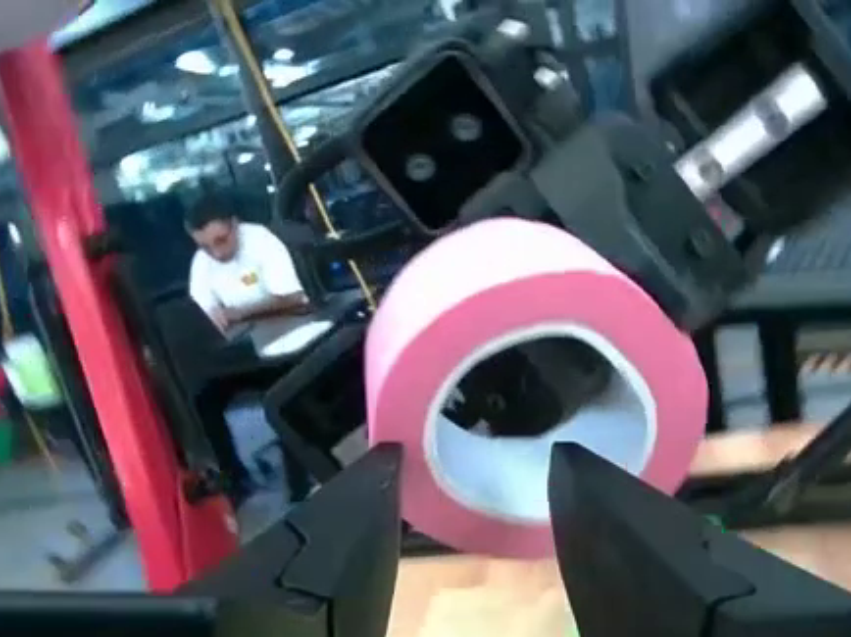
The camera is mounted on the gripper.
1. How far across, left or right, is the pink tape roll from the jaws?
right 0.2 inches
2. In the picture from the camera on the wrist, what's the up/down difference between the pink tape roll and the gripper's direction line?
up 1.2 inches
